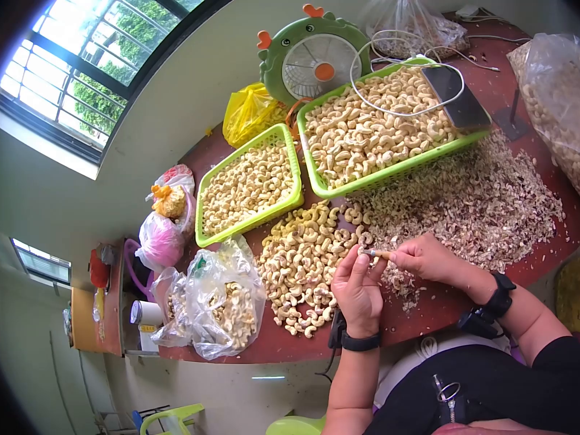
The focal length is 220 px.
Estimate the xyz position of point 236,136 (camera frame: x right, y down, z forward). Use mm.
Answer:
(-163, -242, 624)

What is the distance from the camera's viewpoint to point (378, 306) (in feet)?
0.94

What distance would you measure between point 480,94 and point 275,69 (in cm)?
48.6

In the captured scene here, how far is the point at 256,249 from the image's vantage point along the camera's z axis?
539 millimetres

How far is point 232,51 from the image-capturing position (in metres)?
1.86

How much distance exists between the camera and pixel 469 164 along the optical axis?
28.2 cm

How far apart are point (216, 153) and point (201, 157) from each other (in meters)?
0.10

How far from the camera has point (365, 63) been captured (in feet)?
1.36

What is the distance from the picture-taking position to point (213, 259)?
1.324ft

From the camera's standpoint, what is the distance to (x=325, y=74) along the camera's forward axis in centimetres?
42.6

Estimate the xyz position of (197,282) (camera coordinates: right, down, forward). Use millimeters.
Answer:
(-203, 137, 442)

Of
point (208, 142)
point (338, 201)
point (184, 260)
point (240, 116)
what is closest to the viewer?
point (338, 201)

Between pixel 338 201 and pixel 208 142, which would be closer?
pixel 338 201

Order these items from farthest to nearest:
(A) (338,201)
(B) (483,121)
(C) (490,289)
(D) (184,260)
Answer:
1. (D) (184,260)
2. (A) (338,201)
3. (B) (483,121)
4. (C) (490,289)

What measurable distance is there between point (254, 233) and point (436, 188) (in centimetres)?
42.2

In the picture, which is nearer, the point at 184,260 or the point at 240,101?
the point at 240,101

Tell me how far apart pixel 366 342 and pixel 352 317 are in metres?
0.05

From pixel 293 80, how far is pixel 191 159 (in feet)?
2.08

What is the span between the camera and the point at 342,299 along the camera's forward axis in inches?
11.61

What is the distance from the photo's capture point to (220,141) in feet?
2.81

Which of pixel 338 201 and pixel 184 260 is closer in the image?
pixel 338 201

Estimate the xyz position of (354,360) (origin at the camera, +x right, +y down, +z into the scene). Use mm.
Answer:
(97, 222, 284)

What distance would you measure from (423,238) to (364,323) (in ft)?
0.48
